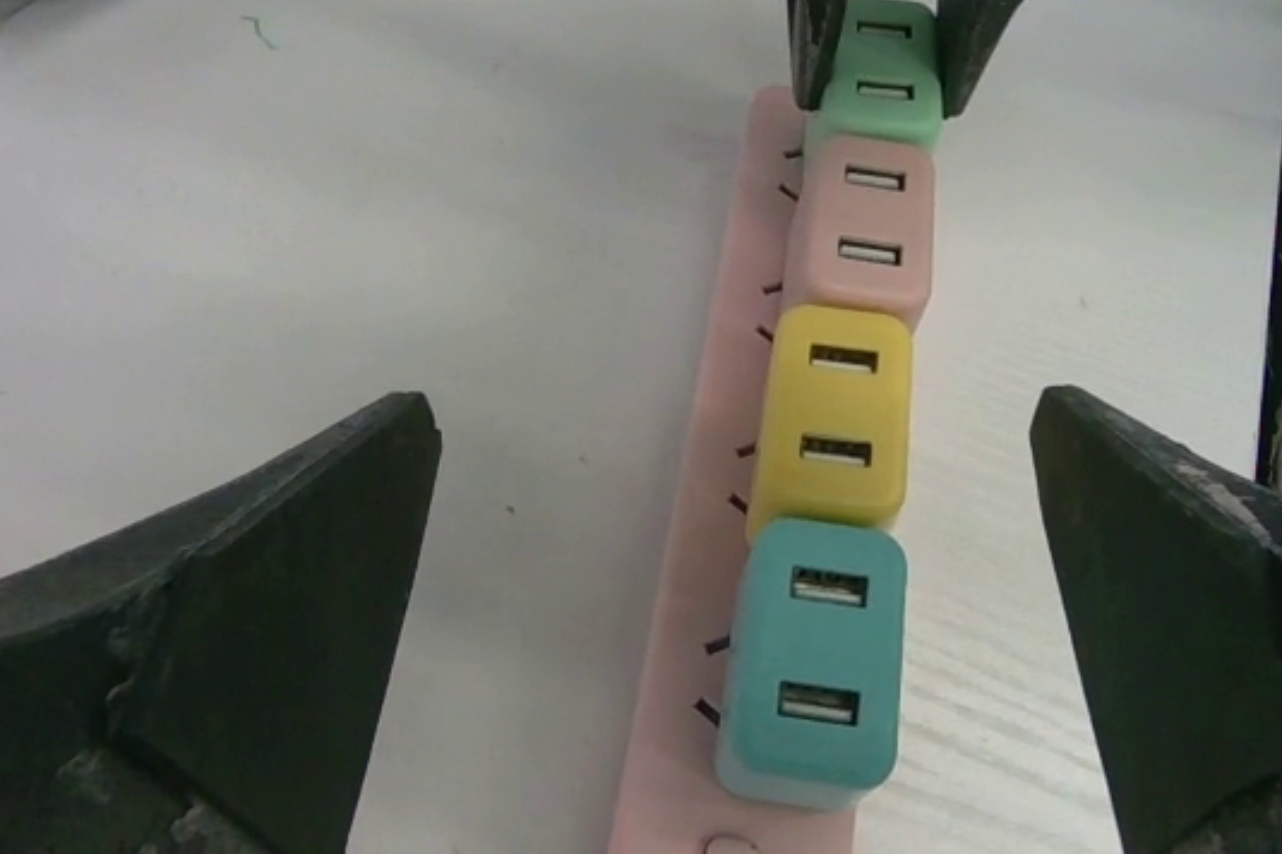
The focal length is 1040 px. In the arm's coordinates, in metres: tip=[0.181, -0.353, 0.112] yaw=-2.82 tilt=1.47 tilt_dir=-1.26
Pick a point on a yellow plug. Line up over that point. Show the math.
Yellow plug: pixel (834, 416)
Where the gripper would land: (718, 557)
Gap right in the picture ≈ 0.019 m
Gap up in the picture ≈ 0.014 m
Picture right, in the arm's axes = (cos(yaw), sin(yaw)) = (cos(-2.82), sin(-2.82)) = (-0.949, -0.316)
Picture up, in the arm's axes = (-sin(yaw), cos(yaw)) = (0.316, -0.949)
Move = gap right × picture right + gap up × picture up = 0.019 × (-0.949, -0.316) + 0.014 × (0.316, -0.949) = (-0.014, -0.019) m
Target = tip + move = (0.181, -0.353) + (-0.014, -0.019) = (0.167, -0.372) m
Length of the move = √((-0.014)² + (-0.019)²) = 0.024 m
Already lined up (within 0.02 m)? 0.024 ≥ 0.02, so no
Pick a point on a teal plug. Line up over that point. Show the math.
Teal plug: pixel (812, 675)
Where the gripper would land: (718, 557)
Gap right in the picture ≈ 0.013 m
Gap up in the picture ≈ -0.031 m
Picture right, in the arm's axes = (cos(yaw), sin(yaw)) = (cos(-2.82), sin(-2.82)) = (-0.949, -0.316)
Picture up, in the arm's axes = (-sin(yaw), cos(yaw)) = (0.316, -0.949)
Move = gap right × picture right + gap up × picture up = 0.013 × (-0.949, -0.316) + (-0.031) × (0.316, -0.949) = (-0.022, 0.025) m
Target = tip + move = (0.181, -0.353) + (-0.022, 0.025) = (0.159, -0.328) m
Length of the move = √((-0.022)² + 0.025²) = 0.033 m
Already lined up (within 0.02 m)? 0.033 ≥ 0.02, so no
